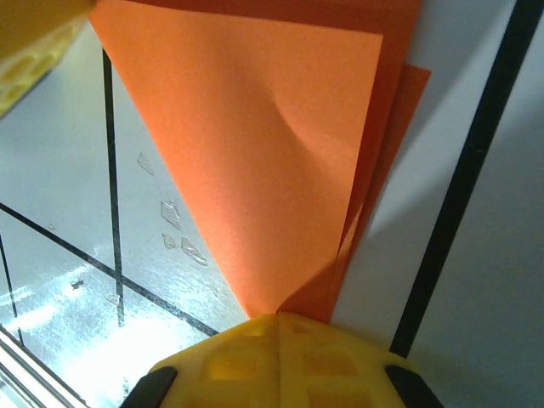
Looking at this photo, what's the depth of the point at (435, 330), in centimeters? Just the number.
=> 7.1
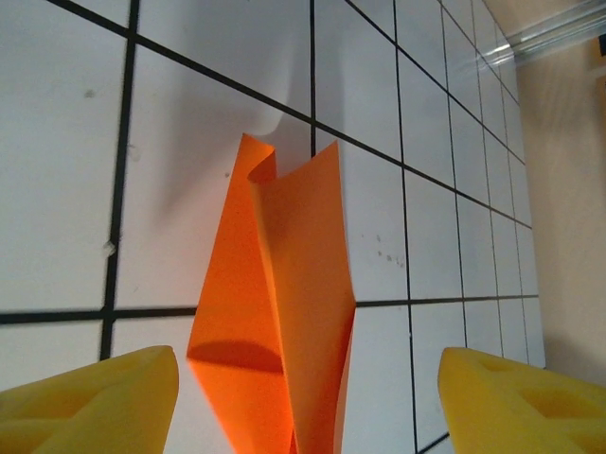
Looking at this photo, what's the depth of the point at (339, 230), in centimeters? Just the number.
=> 20.0
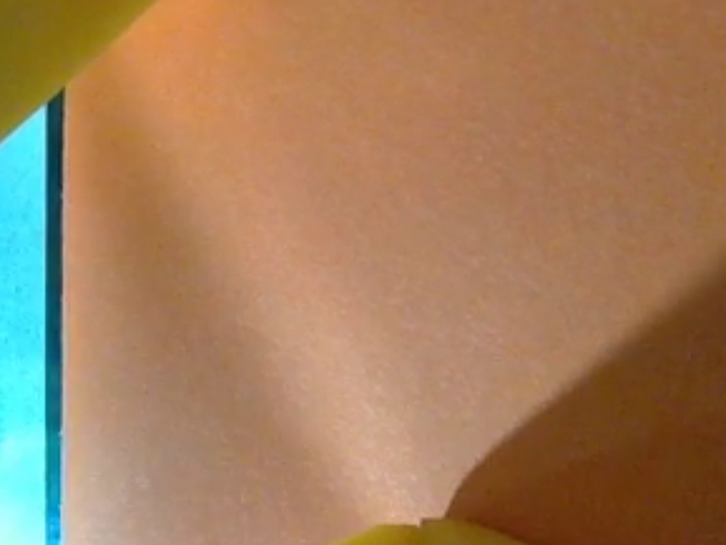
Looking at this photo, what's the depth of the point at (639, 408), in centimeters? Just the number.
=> 7.7
